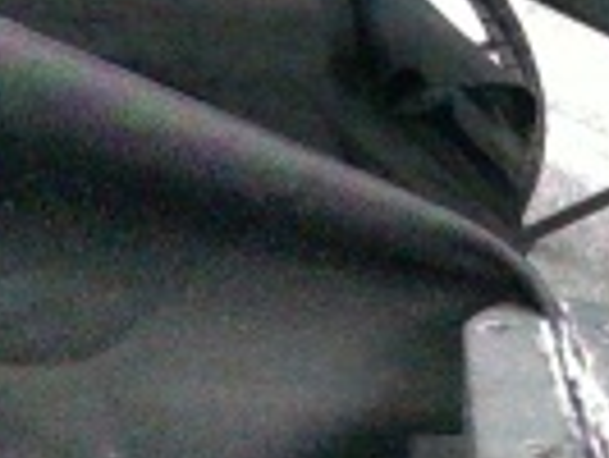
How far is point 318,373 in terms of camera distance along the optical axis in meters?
0.184

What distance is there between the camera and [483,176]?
0.268 m

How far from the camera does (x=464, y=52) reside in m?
0.292

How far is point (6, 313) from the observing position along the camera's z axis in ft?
0.628

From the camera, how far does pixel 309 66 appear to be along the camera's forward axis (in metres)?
0.271

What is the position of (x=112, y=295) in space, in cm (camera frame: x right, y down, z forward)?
(-3.5, 1.3, 19.1)

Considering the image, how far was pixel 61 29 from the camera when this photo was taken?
0.254 metres

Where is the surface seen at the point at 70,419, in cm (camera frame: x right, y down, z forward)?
(-4.2, 3.6, 19.0)

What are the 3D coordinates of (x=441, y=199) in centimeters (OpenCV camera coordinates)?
(3.6, -0.8, 25.8)

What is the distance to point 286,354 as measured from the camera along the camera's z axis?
0.609ft

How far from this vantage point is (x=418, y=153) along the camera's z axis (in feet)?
0.869

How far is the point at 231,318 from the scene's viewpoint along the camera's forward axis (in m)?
0.188
